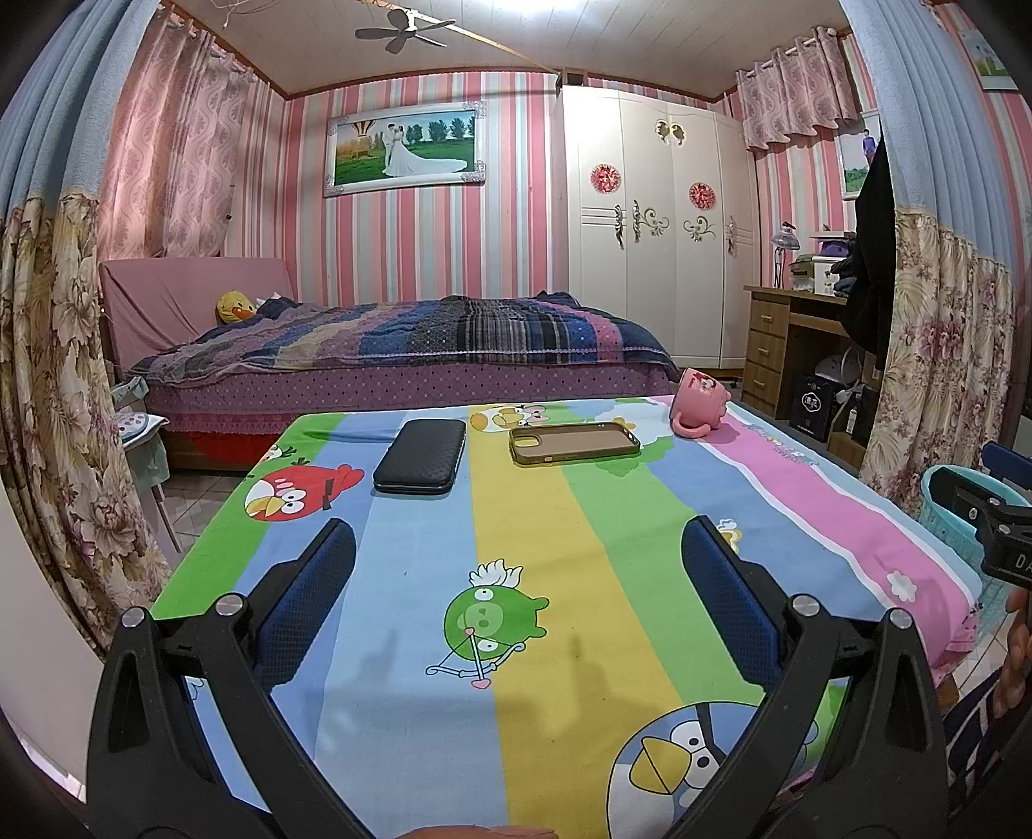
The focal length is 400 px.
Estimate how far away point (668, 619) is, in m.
0.218
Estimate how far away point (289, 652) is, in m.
0.062
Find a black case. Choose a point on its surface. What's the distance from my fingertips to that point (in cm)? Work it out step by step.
Where the fingertips would meet: pixel (515, 515), depth ~ 13.1 cm
Black case: pixel (420, 461), depth ~ 41.0 cm
Forward = object depth - fingertip depth = 41.0 - 13.1 = 27.9 cm
Right of the fingertips ~ -10.0 cm
Down from the fingertips ~ 1.8 cm
Straight-line distance = sqrt(forward**2 + right**2 + down**2) = sqrt(27.9**2 + (-10.0)**2 + 1.8**2) = 29.7 cm
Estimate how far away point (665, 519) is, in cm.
32.4
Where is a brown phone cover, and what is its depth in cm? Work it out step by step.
Position in the image: (585, 441)
Edges: (509, 447), (634, 436)
Size in the image = sqrt((634 - 509)**2 + (447 - 436)**2) = 125 px
Actual size ~ 15.8 cm
Depth = focal length * actual size / size in the image = 400 * 15.8 / 125 = 50.6 cm
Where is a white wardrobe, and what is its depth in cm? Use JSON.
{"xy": [664, 254], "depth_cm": 251.0}
